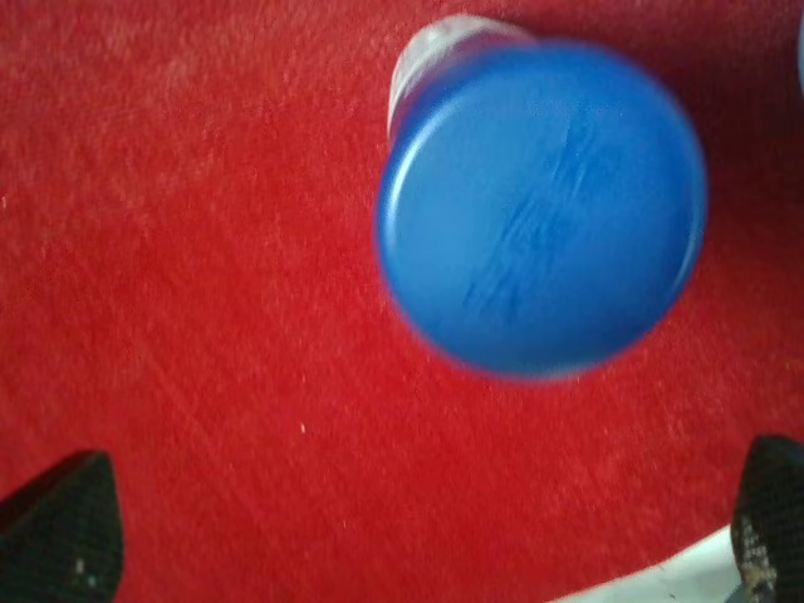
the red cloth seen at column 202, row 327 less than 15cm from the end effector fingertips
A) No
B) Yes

A) No

